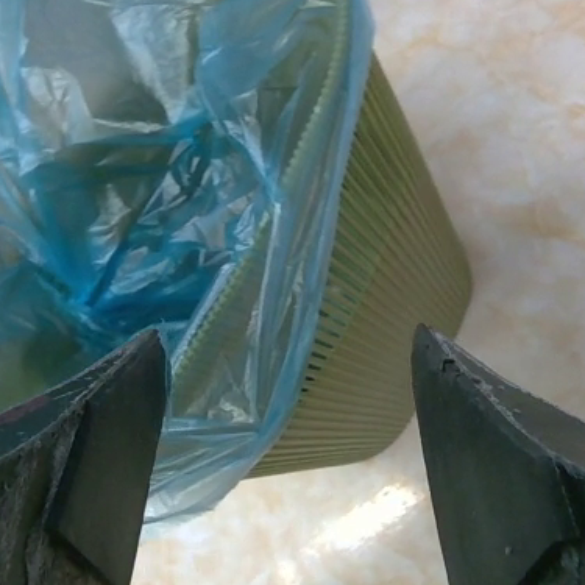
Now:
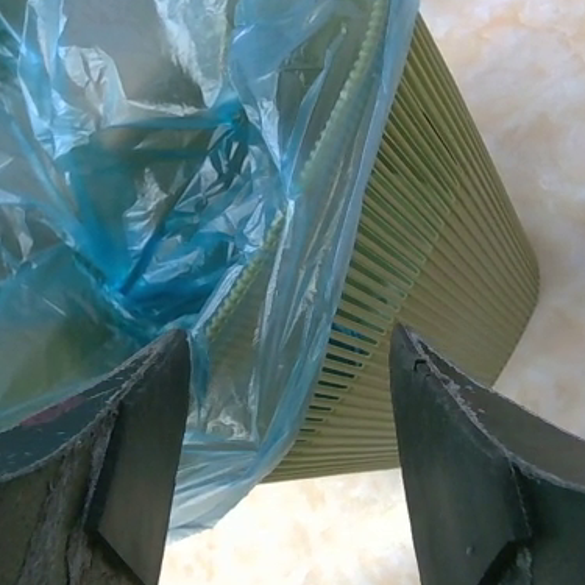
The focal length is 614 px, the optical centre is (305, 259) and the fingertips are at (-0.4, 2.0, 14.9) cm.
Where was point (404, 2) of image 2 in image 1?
[364, 29]
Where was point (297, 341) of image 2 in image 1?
[288, 329]
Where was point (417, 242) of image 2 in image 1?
[372, 241]
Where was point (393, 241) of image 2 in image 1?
[353, 240]
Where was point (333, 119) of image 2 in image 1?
[308, 130]
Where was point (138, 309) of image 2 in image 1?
[104, 321]
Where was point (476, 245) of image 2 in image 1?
[420, 245]
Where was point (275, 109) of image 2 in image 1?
[256, 123]
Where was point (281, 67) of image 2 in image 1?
[260, 86]
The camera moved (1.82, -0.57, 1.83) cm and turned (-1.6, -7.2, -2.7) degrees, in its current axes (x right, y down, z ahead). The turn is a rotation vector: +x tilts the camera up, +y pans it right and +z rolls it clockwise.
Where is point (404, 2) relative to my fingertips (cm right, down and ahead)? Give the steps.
In image 1: (364, 29)
Lens distortion: small
Corrected for the turn = (364, 29) rotated by (1.6, 7.2, 2.7) degrees = (456, 9)
Disparity in x = 456 − 404 = 52 px
Pixels from centre = 456 − 305 = 151 px
Depth = (focal length × move right − pixels from centre × move ahead) ÷ disparity = (614 × 1.82 − 151 × 1.83) ÷ 52 = (1117.48 − 276.33) ÷ 52 = 841.15 ÷ 52 = 16.2 cm
Right of the camera = (x − centre x) × depth ÷ focal length = (404 − 305) × 16.2 ÷ 614 = 2.6 cm
Down from the camera = (y − centre y) × depth ÷ focal length = (2 − 259) × 16.2 ÷ 614 = -6.8 cm
From the fingertips = (right, down, depth) − fingertips = (2.6, -6.8, 16.2) − (-0.4, 2.0, 14.9) = (3.0, -8.8, 1.3) cm
Would the fingertips close on that exact spot? no
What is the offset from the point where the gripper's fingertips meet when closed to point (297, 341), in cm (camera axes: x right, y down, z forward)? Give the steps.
In image 1: (288, 329)
Lens distortion: small
Corrected for the turn = (288, 329) rotated by (1.6, 7.2, 2.7) degrees = (362, 313)
Disparity in x = 362 − 297 = 65 px
Pixels from centre = 362 − 305 = 57 px
Depth = (focal length × move right − pixels from centre × move ahead) ÷ disparity = (614 × 1.82 − 57 × 1.83) ÷ 65 = (1117.48 − 104.31) ÷ 65 = 1013.17 ÷ 65 = 15.6 cm
Right of the camera = (x − centre x) × depth ÷ focal length = (297 − 305) × 15.6 ÷ 614 = -0.2 cm
Down from the camera = (y − centre y) × depth ÷ focal length = (341 − 259) × 15.6 ÷ 614 = 2.1 cm
From the fingertips = (right, down, depth) − fingertips = (-0.2, 2.1, 15.6) − (-0.4, 2.0, 14.9) = (0.2, 0.1, 0.7) cm
Would the fingertips close on that exact spot? yes
